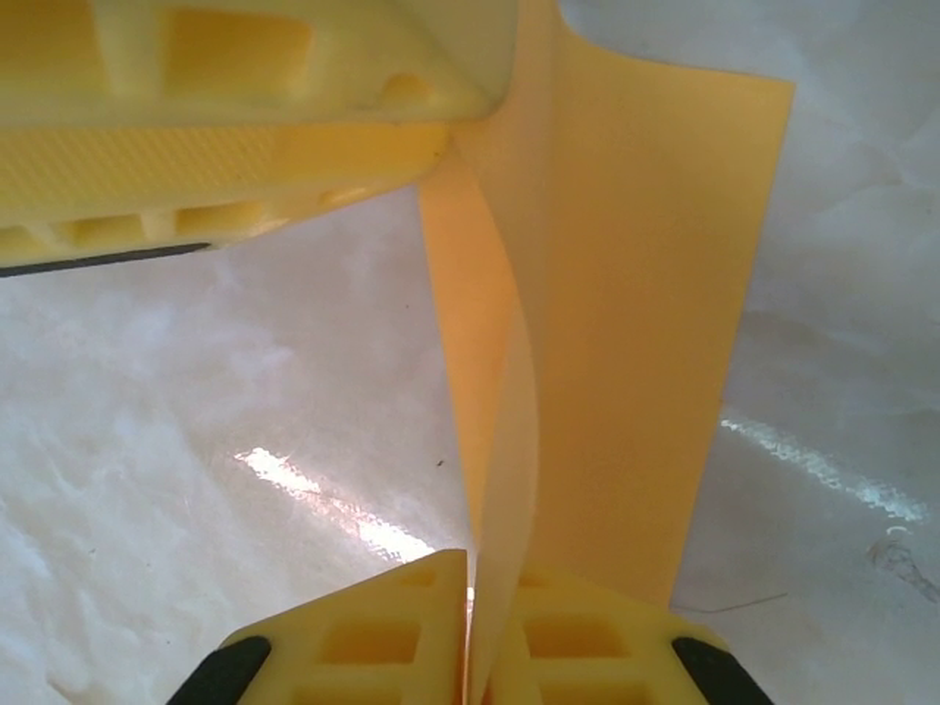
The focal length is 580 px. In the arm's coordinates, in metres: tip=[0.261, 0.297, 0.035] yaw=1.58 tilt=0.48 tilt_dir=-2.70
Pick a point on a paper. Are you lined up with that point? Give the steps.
Paper: pixel (598, 209)
Where the gripper would land: (499, 528)
Gap right in the image ≈ 0.020 m
Gap up in the image ≈ 0.064 m
Image right, in the arm's axes = (cos(yaw), sin(yaw)) = (cos(1.58), sin(1.58)) = (-0.009, 1.000)
Image up, in the arm's axes = (-sin(yaw), cos(yaw)) = (-1.000, -0.009)
Move = gap right × image right + gap up × image up = 0.020 × (-0.009, 1.000) + 0.064 × (-1.000, -0.009) = (-0.064, 0.019) m
Goal = tip + move = (0.261, 0.297) + (-0.064, 0.019) = (0.197, 0.316) m
Length of the move = √((-0.064)² + 0.019²) = 0.067 m
Lined up (within 0.02 m)? 0.067 ≥ 0.02, so no
